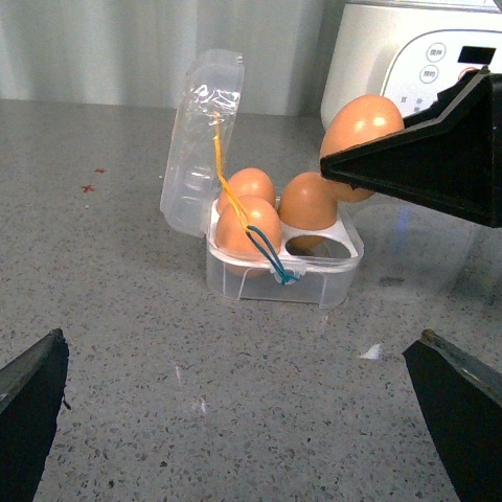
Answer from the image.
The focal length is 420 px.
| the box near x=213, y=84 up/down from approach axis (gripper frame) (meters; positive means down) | -0.04 |
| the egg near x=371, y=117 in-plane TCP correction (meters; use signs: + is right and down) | +0.09, -0.02 |
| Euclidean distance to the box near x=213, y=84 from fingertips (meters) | 0.15 |
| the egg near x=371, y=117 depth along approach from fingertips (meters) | 0.16 |
